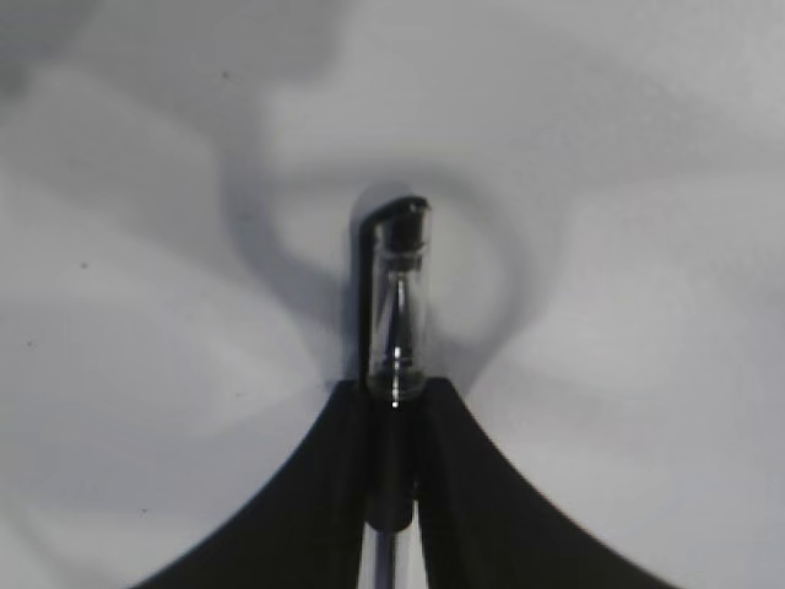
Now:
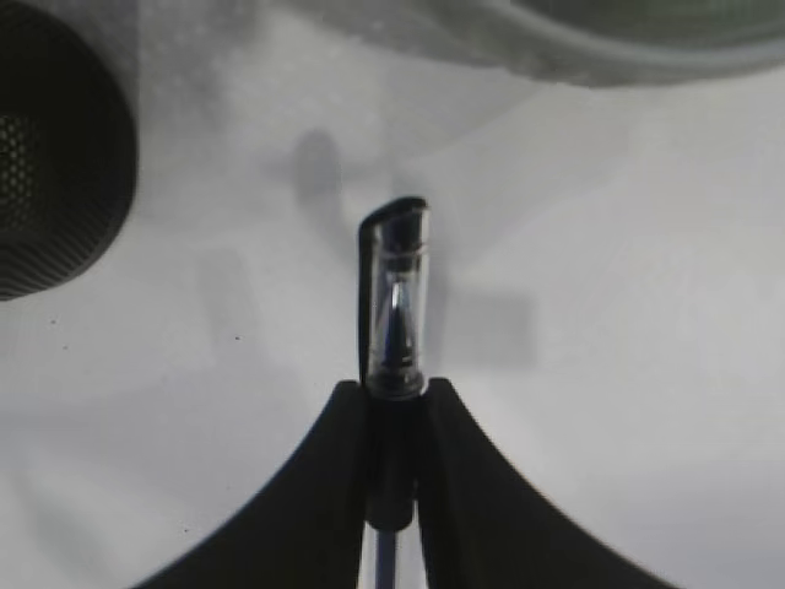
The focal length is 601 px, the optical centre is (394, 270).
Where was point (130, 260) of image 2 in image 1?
out of view
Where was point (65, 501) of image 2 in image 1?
[12, 514]
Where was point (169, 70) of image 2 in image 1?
out of view
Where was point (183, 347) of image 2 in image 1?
[27, 298]
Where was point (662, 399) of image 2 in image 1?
[696, 124]
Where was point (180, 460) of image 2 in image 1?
[99, 434]
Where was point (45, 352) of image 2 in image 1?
out of view
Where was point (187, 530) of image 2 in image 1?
[149, 509]
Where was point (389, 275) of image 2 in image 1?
moved
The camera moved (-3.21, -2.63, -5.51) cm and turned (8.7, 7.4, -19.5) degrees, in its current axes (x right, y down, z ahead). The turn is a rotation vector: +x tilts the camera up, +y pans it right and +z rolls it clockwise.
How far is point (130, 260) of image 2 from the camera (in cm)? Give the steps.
Same point in image 1: out of view, so can't triangulate
Depth ≈ 16.7 cm
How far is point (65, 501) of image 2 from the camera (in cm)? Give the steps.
Same point in image 1: (12, 514)
Lens distortion: small
Without the rotation = (12, 514) rotated by (-8.7, -7.4, 19.5) degrees = (-227, 474)
Disparity in x = -227 − 65 = -292 px
Pixels from centre = -227 − 394 = -621 px
Depth = (focal length × move right − pixels from centre × move ahead) / disparity = (601 × (-3.21) − (-621) × (-5.51)) / (-292) = (-1929.21 − 3421.71) / (-292) = -5350.92 / (-292) = 18.3 cm
